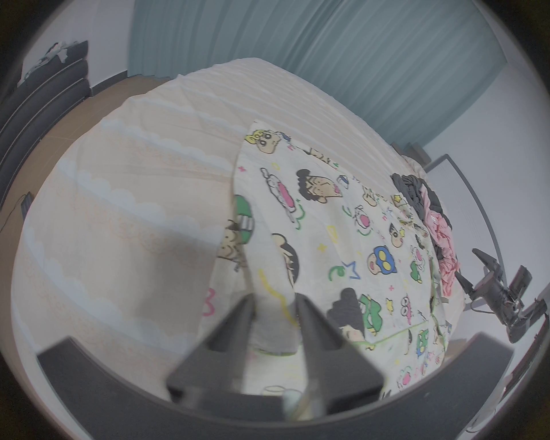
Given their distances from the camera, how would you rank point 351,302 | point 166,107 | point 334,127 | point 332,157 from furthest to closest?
point 334,127 → point 332,157 → point 166,107 → point 351,302

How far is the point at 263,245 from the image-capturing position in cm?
10.0

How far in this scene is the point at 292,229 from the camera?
135 mm

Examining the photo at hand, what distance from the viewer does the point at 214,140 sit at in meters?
0.151

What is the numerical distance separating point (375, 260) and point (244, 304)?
175mm

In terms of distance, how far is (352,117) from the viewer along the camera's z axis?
674 mm

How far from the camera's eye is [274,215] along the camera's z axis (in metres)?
0.130

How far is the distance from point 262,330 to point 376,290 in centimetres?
14.5

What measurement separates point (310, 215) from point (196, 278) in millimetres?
120

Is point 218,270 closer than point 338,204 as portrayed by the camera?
Yes

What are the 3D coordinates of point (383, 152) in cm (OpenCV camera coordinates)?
(53.2, -32.8, 58.4)

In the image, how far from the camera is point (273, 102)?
10.96 inches

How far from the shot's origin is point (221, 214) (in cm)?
11.6

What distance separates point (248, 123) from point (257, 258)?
195 millimetres

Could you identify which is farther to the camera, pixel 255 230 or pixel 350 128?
pixel 350 128

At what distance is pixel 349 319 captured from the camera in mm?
94

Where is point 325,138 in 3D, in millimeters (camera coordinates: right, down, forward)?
(111, -177, 288)

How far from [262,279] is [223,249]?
3.6cm

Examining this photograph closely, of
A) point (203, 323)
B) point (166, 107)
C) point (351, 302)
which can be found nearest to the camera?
point (203, 323)

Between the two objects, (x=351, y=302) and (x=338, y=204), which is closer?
(x=351, y=302)

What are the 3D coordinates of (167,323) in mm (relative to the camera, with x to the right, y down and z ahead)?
(-65, 63, 67)

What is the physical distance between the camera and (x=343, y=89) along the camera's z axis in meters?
0.940

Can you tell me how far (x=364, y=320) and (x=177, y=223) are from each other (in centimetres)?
19.2
